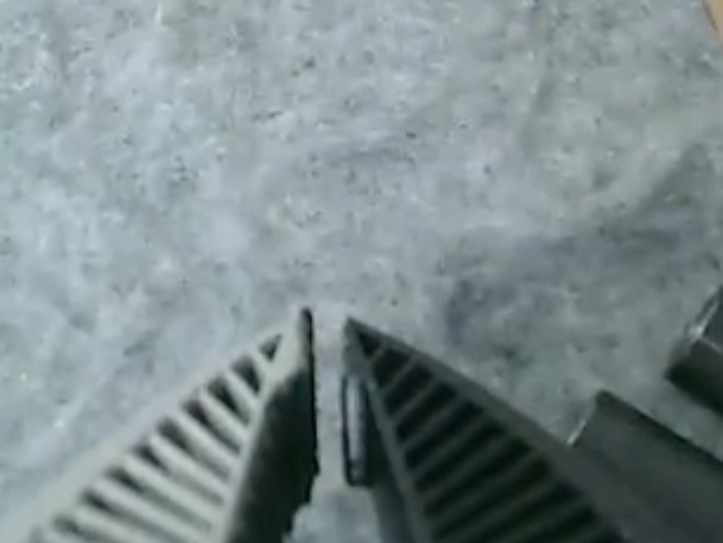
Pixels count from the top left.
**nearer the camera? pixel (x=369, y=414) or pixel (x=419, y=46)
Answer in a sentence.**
Between pixel (x=369, y=414) and pixel (x=419, y=46), the lens is nearest to pixel (x=369, y=414).

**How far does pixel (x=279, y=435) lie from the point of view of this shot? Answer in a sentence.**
Along the camera's viewing axis, pixel (x=279, y=435) is 10.9cm out.

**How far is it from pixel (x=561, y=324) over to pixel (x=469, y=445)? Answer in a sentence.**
The real-world distance between pixel (x=561, y=324) and pixel (x=469, y=445) is approximately 7.4cm.

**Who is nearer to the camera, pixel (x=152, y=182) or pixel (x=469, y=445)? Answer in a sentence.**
Looking at pixel (x=152, y=182) and pixel (x=469, y=445), the camera sits closer to pixel (x=469, y=445).

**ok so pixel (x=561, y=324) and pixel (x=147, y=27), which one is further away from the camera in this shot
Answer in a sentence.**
Of pixel (x=561, y=324) and pixel (x=147, y=27), the camera is farther from pixel (x=147, y=27).

